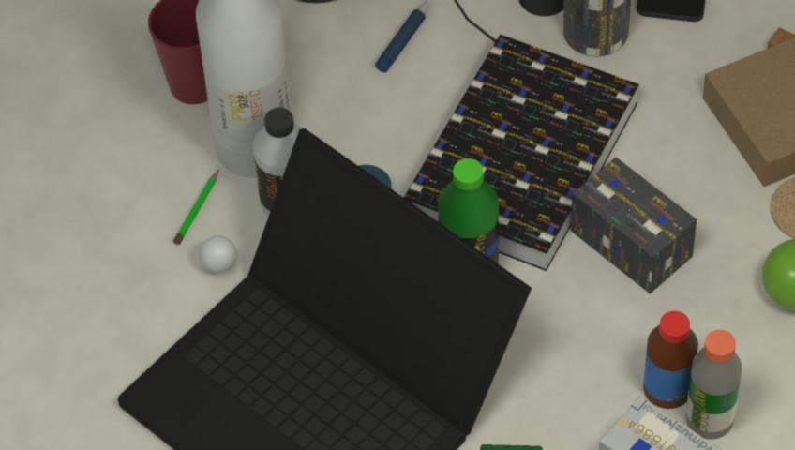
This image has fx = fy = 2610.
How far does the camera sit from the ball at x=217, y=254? 2.75 m
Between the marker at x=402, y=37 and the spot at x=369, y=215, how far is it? 0.35 m
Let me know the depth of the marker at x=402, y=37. 2.93 m
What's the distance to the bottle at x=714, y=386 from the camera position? 2.56 m
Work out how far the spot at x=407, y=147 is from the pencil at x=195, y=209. 0.24 m
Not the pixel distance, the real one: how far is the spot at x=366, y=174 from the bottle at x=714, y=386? 0.41 m
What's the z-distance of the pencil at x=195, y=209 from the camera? 2.82 m
